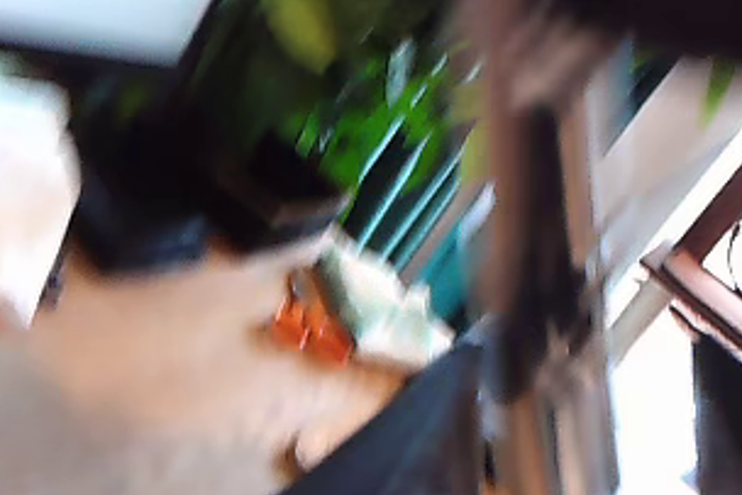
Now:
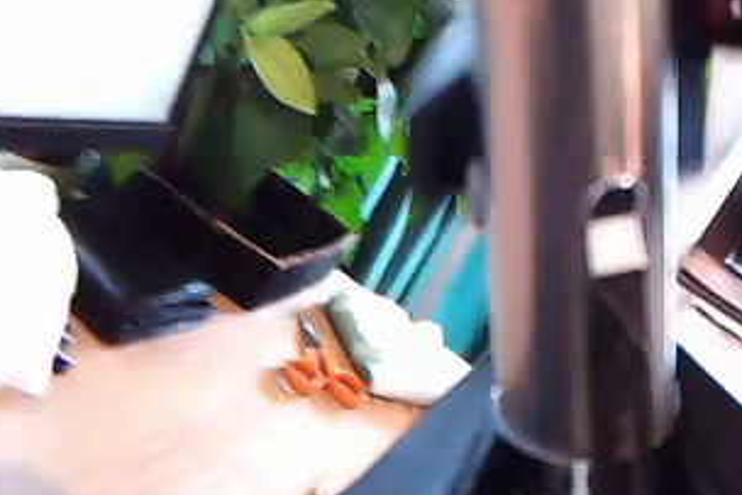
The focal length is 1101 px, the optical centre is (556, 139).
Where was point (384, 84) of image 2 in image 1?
[400, 46]
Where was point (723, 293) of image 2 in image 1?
[703, 298]
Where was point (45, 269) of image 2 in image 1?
[43, 187]
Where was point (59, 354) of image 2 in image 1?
[50, 287]
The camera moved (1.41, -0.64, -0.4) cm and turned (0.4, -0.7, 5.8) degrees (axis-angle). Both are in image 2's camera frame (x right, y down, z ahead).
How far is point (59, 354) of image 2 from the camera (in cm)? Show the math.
In image 1: (50, 287)
Lens distortion: small
Corrected for the turn = (50, 287) rotated by (-0.4, 0.7, -5.8) degrees = (83, 344)
Disparity in x = 83 − 59 = 24 px
Pixels from centre = 83 − 556 = -473 px
Depth = (focal length × move right − pixels from centre × move ahead) / disparity = (1101 × 1.41 − (-473) × (-0.4)) / 24 = (1552.41 − 189.2) / 24 = 1363.21 / 24 = 56.8 cm
